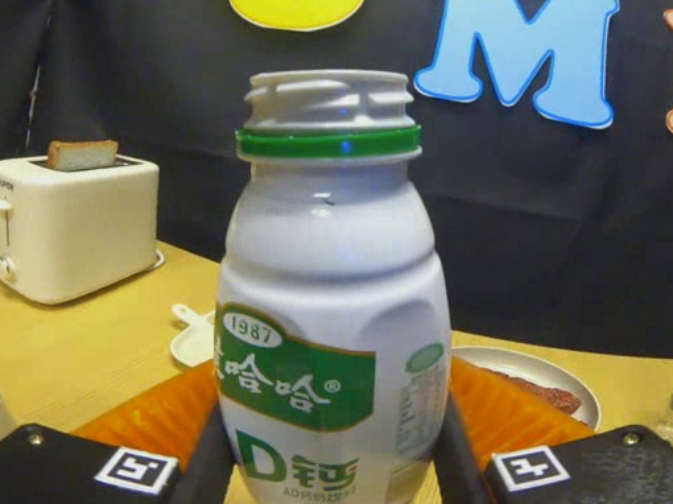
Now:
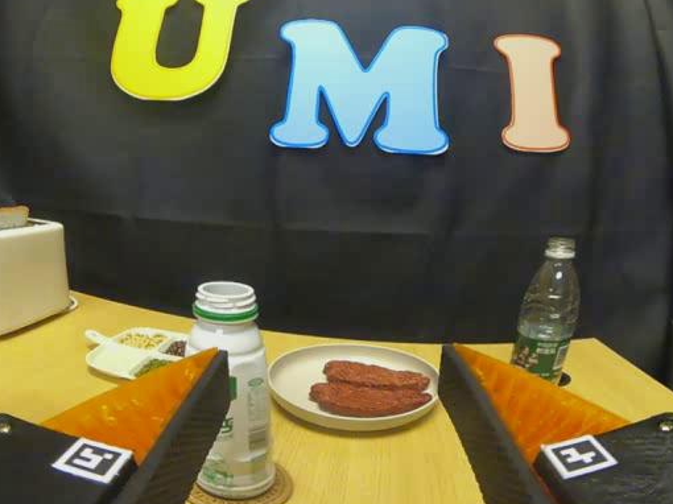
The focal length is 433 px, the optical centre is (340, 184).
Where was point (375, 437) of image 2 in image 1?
hidden
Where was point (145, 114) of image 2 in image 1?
[268, 44]
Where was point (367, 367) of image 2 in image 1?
[514, 380]
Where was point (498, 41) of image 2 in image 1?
[668, 14]
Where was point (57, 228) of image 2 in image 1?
[150, 170]
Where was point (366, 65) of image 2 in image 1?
[529, 16]
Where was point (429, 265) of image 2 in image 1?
[571, 255]
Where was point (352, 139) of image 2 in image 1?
[509, 97]
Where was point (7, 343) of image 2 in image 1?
[71, 312]
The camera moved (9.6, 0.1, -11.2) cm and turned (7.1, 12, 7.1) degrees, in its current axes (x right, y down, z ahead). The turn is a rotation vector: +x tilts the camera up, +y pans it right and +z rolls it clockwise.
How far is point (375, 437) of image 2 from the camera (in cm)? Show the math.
Same point in image 1: hidden, so can't triangulate
Depth ≈ 35.3 cm
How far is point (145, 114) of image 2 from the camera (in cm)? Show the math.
Same point in image 1: (268, 44)
Lens distortion: too large to triangulate
Depth ≈ 86.7 cm
